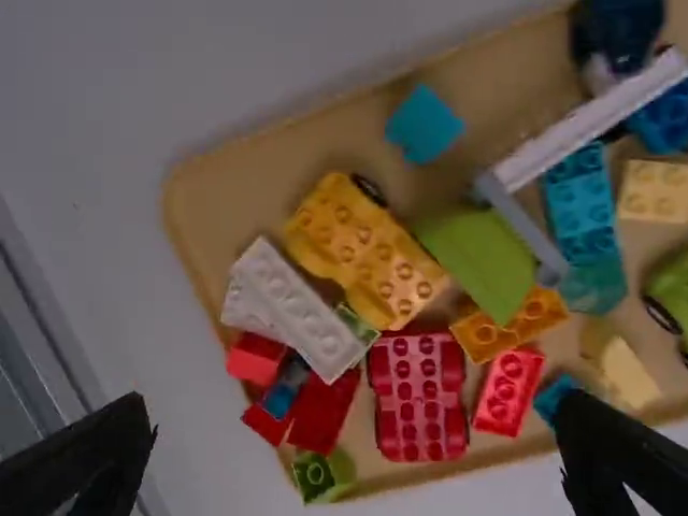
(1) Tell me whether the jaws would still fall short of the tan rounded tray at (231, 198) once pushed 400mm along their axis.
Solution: no
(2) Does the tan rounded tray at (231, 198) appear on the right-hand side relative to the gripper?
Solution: no
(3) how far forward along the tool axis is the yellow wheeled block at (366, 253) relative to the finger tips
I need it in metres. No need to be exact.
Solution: 0.15
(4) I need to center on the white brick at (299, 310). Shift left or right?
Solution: left
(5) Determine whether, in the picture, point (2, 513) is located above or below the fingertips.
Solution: below
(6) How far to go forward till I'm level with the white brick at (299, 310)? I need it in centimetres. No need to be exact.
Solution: 15
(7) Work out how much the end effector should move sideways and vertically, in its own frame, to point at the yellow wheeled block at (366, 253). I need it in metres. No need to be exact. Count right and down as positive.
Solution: 0.01, 0.03
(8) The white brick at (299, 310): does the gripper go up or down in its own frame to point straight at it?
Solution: down
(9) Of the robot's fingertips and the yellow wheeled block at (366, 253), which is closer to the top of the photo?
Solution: the yellow wheeled block at (366, 253)
